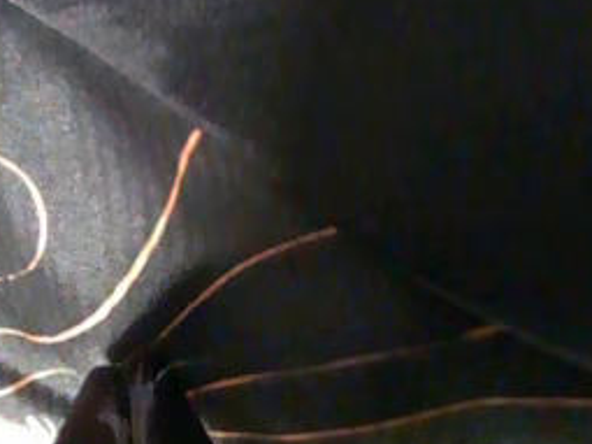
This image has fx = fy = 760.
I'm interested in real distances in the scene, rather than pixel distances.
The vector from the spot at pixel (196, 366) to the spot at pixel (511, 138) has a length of 4.4 cm.
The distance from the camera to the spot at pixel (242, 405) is 9.5 cm.
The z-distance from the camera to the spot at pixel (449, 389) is 9.1 cm.
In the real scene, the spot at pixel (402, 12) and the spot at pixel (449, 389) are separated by 4.3 cm, point to point.
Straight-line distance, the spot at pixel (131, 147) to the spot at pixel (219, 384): 3.2 cm.
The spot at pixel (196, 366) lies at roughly 9.3 cm from the camera.
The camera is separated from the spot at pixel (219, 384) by 9.4 cm.
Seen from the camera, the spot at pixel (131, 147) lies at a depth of 8.0 cm.
